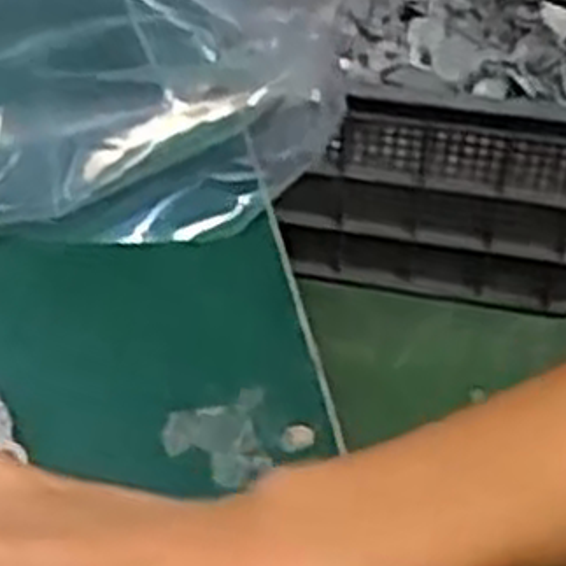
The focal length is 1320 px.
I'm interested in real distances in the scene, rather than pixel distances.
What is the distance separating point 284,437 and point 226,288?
0.194 ft

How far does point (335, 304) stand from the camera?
4.357 ft

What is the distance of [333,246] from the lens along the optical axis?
128.1cm

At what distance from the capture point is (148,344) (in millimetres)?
429

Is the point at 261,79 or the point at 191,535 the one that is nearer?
the point at 191,535

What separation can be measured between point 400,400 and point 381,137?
13.36 inches

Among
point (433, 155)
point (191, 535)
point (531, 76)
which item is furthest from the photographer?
point (531, 76)

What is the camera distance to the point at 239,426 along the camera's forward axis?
412 mm

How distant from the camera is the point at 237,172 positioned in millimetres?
455

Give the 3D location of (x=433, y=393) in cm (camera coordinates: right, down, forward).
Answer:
(15.7, 11.5, 136.7)

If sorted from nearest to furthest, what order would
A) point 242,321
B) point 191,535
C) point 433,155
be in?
point 191,535
point 242,321
point 433,155

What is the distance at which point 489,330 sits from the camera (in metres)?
1.33

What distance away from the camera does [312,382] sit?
419 millimetres

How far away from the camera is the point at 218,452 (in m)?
0.41

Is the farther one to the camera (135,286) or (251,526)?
(135,286)

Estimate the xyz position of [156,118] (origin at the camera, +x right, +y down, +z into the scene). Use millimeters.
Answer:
(-43, -55, 457)

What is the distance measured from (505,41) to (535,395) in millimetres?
1014

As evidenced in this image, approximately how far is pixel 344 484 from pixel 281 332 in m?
0.11

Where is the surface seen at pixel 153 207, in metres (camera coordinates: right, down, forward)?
(-0.044, -0.025, 0.454)

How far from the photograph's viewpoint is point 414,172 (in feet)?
3.85

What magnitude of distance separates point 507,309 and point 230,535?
3.365 feet

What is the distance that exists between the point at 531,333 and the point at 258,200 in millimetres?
920

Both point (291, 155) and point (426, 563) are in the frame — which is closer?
point (426, 563)
